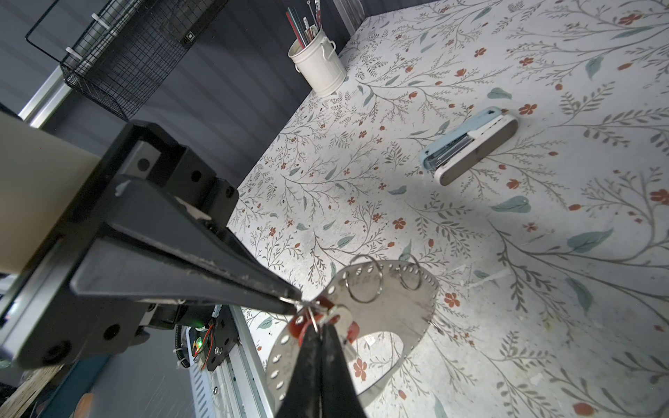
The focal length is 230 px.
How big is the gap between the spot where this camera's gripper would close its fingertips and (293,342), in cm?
1.3

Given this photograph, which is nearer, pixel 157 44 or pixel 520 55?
pixel 520 55

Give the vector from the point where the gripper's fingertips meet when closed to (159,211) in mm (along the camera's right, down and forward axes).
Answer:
(-65, -47, 1)

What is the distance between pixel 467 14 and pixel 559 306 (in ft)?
1.541

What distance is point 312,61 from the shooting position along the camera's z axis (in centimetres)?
52.6

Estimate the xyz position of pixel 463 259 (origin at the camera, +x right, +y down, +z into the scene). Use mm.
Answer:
(153, 57, 254)

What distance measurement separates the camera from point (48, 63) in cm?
42.5

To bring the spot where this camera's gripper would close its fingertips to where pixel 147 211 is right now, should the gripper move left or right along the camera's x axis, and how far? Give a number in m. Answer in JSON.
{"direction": "left", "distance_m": 0.070}

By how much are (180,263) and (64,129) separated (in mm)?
626

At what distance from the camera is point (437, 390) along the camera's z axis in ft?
0.713

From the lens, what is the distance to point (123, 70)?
0.479 meters

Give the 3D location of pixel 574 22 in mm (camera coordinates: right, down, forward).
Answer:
(325, -219, 302)

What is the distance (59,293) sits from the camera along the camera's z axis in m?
0.085

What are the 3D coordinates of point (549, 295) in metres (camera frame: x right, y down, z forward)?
(0.197, 0.074, 0.203)

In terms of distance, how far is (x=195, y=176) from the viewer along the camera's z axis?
0.141 m

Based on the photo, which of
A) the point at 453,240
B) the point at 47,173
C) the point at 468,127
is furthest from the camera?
the point at 468,127

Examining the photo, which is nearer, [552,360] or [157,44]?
[552,360]

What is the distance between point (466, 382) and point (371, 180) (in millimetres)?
258

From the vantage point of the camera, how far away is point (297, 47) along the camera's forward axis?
55.7 centimetres

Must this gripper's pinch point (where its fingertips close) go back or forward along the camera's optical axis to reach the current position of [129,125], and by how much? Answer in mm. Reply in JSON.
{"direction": "forward", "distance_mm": 21}

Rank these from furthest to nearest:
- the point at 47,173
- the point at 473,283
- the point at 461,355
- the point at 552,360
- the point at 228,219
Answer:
the point at 473,283 → the point at 461,355 → the point at 552,360 → the point at 228,219 → the point at 47,173

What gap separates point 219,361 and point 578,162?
53.1 cm

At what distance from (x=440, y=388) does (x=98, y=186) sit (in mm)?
291

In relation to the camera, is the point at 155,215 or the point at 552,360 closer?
the point at 155,215

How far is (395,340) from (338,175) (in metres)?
0.267

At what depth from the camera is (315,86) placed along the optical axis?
1.904 feet

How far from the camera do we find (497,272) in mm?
231
